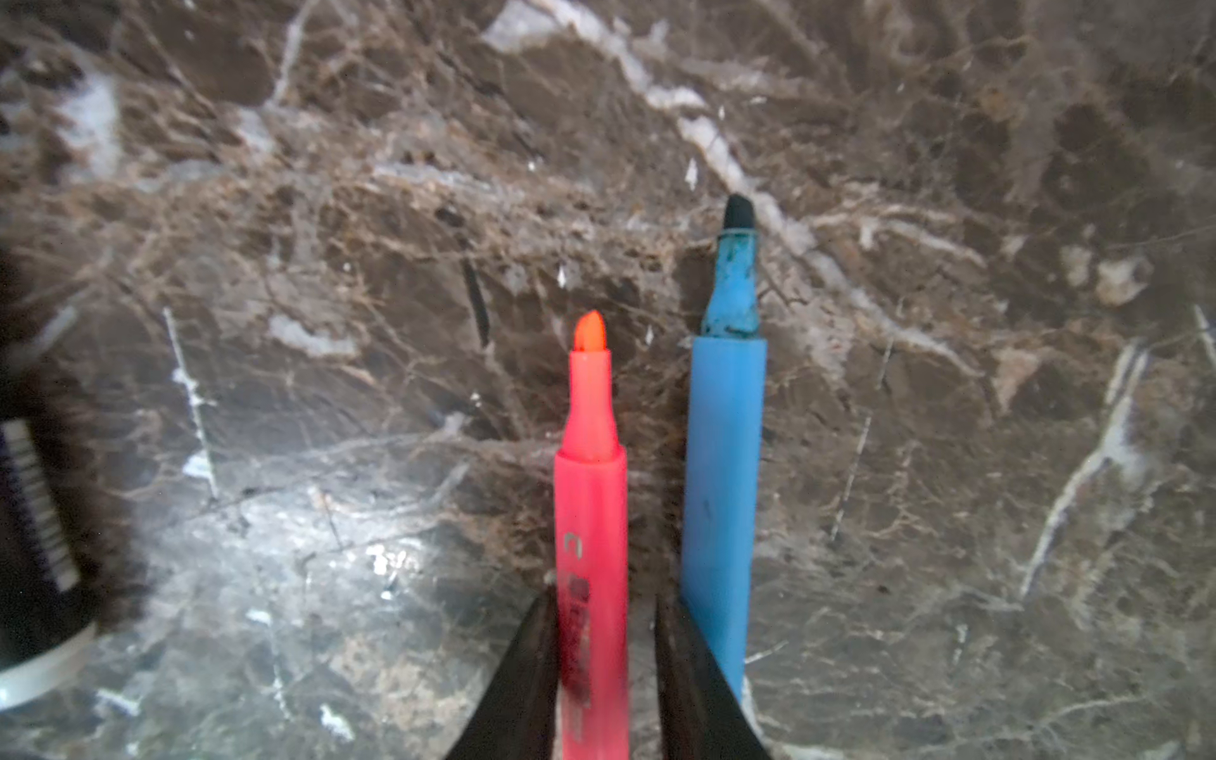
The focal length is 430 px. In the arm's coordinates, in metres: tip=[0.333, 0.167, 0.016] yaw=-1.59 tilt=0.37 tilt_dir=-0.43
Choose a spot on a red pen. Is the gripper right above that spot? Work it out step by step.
Red pen: pixel (589, 463)
Going straight down, the gripper lands at: (608, 621)
Gap right in the image ≈ -0.005 m
Gap up in the image ≈ 0.037 m
Image right, in the arm's axes = (cos(yaw), sin(yaw)) = (cos(-1.59), sin(-1.59)) = (-0.019, -1.000)
Image up, in the arm's axes = (-sin(yaw), cos(yaw)) = (1.000, -0.019)
Move = gap right × image right + gap up × image up = -0.005 × (-0.019, -1.000) + 0.037 × (1.000, -0.019) = (0.037, 0.004) m
Goal = tip + move = (0.333, 0.167) + (0.037, 0.004) = (0.370, 0.171) m
Length of the move = √(0.037² + 0.004²) = 0.037 m
Lined up (within 0.02 m)? 0.037 ≥ 0.02, so no
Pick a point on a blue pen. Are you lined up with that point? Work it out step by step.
Blue pen: pixel (728, 346)
Going straight down, the gripper lands at: (608, 621)
Gap right in the image ≈ 0.022 m
Gap up in the image ≈ 0.057 m
Image right, in the arm's axes = (cos(yaw), sin(yaw)) = (cos(-1.59), sin(-1.59)) = (-0.019, -1.000)
Image up, in the arm's axes = (-sin(yaw), cos(yaw)) = (1.000, -0.019)
Move = gap right × image right + gap up × image up = 0.022 × (-0.019, -1.000) + 0.057 × (1.000, -0.019) = (0.057, -0.023) m
Goal = tip + move = (0.333, 0.167) + (0.057, -0.023) = (0.390, 0.144) m
Length of the move = √(0.057² + (-0.023)²) = 0.061 m
Lined up (within 0.02 m)? 0.061 ≥ 0.02, so no
